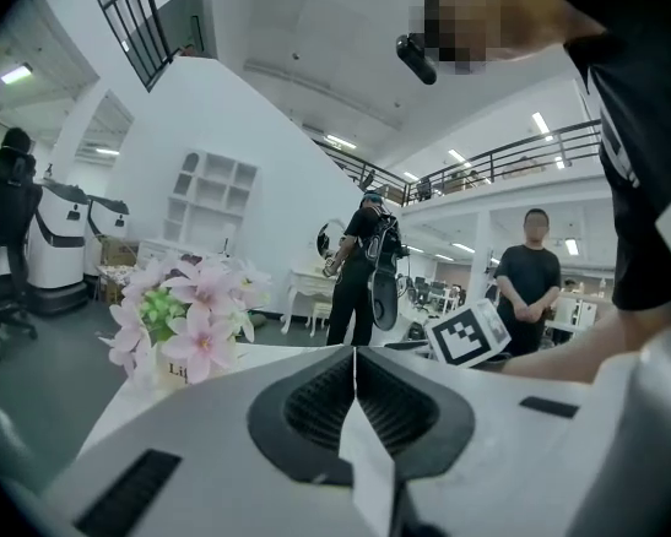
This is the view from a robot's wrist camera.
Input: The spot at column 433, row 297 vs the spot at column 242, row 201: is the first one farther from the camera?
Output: yes
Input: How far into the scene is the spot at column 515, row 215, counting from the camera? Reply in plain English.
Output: About 2.32 m from the camera.
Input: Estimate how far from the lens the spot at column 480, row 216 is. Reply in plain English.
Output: Maybe 2.60 m.
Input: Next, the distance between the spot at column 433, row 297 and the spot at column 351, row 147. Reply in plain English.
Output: 6.81 m
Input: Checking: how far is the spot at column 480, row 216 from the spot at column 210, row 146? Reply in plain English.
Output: Somewhere around 4.32 m.
